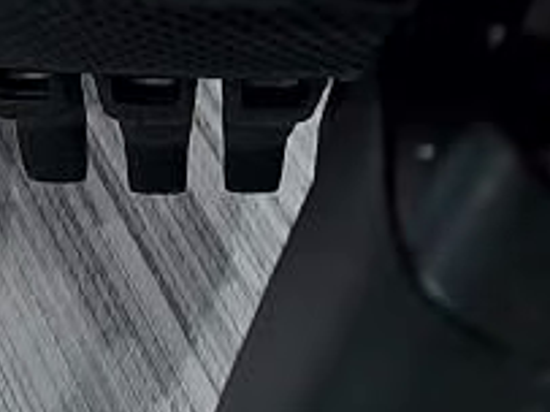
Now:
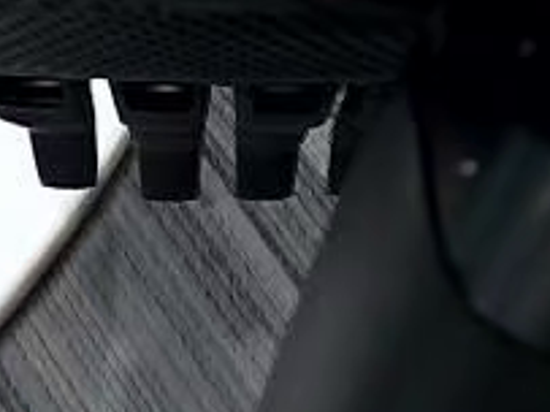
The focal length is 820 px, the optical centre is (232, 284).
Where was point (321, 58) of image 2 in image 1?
on the gripper
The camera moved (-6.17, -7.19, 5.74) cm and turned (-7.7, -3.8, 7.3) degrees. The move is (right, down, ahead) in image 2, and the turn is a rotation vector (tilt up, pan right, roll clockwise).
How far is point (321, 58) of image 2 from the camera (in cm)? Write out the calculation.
In image 1: it moves with the camera, so can't triangulate
Estimated depth ~ 7.4 cm
